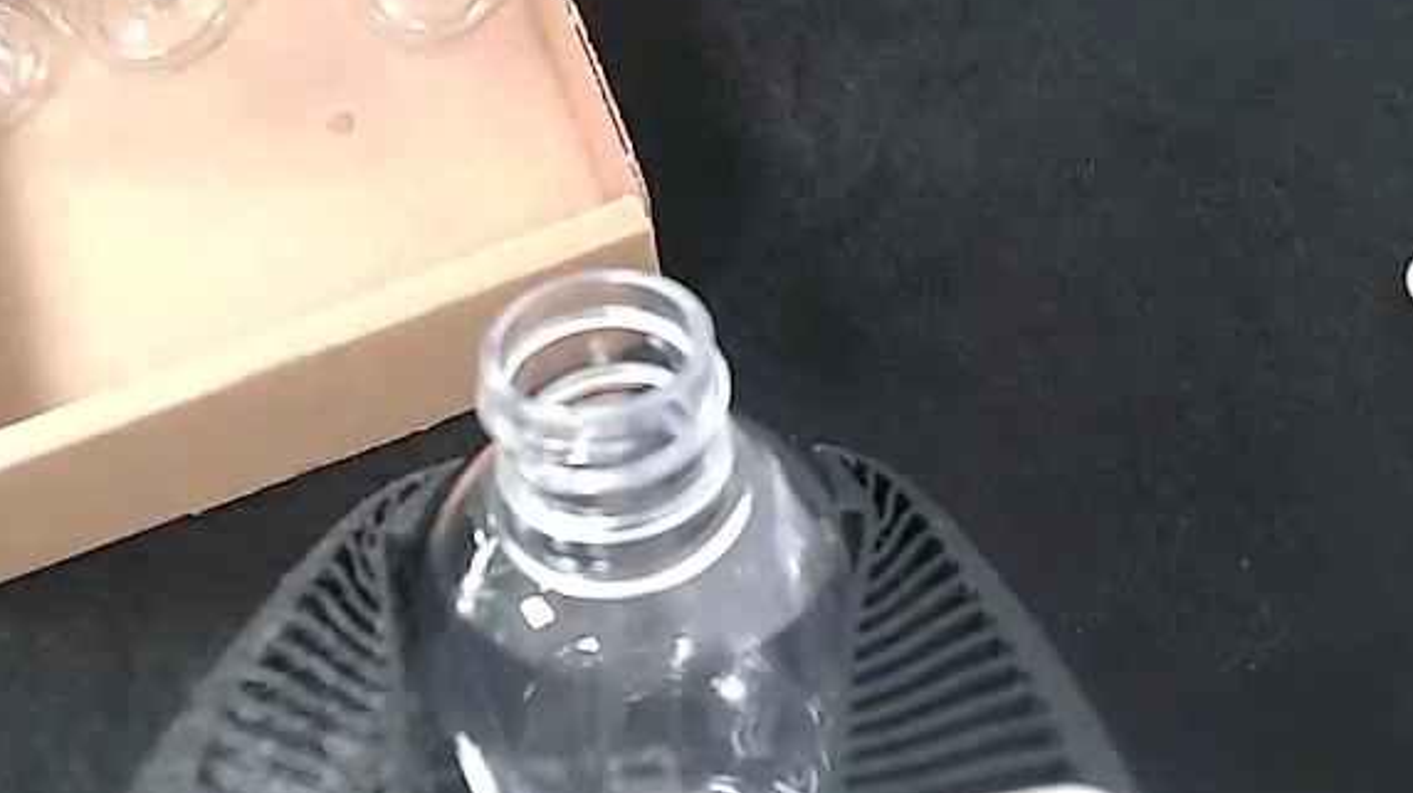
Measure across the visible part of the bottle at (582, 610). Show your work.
Real span ≈ 3.9 cm
Edge pixels: (440, 610), (843, 610)
Span in the image = 843 - 440 = 403 px
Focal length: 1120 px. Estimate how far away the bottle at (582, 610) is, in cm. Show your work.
Depth = focal length * real span / span in the image = 1120 * 3.9 / 403 = 10.8 cm
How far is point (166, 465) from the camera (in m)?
0.20
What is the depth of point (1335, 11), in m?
0.24
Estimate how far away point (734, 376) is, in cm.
23.0
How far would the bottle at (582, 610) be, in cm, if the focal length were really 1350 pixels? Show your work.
Depth = focal length * real span / span in the image = 1350 * 3.9 / 403 = 13.1 cm
